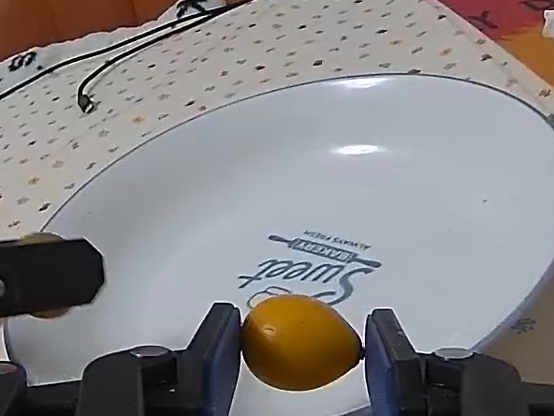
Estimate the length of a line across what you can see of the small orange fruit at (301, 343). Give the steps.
Physical size ≈ 1.9 cm
Edges: (301, 295), (301, 390)
Apparent size = 390 − 295 = 95 px
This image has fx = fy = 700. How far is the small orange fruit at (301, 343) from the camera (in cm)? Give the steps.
Depth = focal length × physical size ÷ apparent size = 700 × 1.9 ÷ 95 = 14.0 cm
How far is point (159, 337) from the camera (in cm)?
25.0
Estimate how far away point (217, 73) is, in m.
0.496
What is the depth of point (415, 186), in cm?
27.8
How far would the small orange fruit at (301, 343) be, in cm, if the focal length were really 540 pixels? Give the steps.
Depth = focal length × physical size ÷ apparent size = 540 × 1.9 ÷ 95 = 10.8 cm
